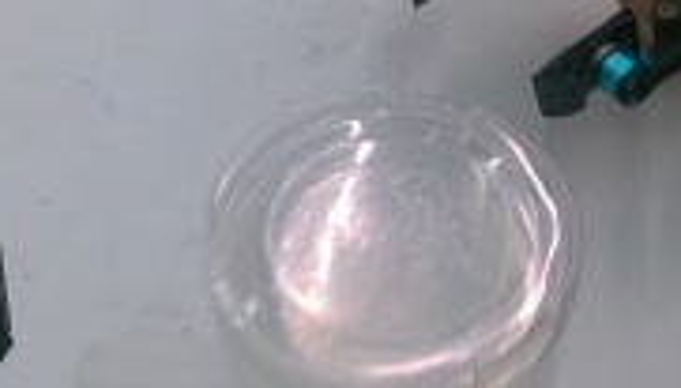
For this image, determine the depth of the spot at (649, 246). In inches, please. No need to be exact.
13 inches
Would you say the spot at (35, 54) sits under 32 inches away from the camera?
yes
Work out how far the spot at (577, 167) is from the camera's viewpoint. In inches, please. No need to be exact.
14 inches
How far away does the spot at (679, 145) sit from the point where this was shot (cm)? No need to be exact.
37 centimetres
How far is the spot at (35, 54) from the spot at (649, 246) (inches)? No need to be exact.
12 inches
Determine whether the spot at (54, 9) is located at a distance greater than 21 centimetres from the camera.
yes
